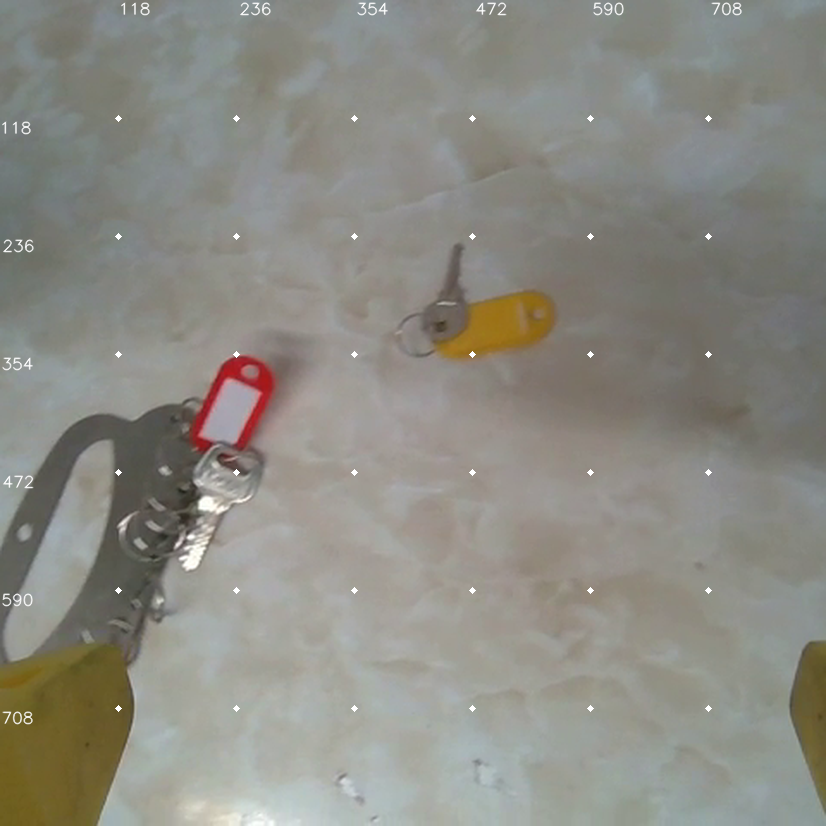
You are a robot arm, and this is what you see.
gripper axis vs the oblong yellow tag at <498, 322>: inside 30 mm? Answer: yes
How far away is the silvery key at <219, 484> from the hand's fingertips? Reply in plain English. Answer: Straight-line range from the fingertips to the silvery key at <219, 484>: 213 mm.
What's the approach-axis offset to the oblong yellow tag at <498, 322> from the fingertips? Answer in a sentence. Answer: Along the gripper's pointing direction, the oblong yellow tag at <498, 322> lies ahead of the fingertips by 190 mm.
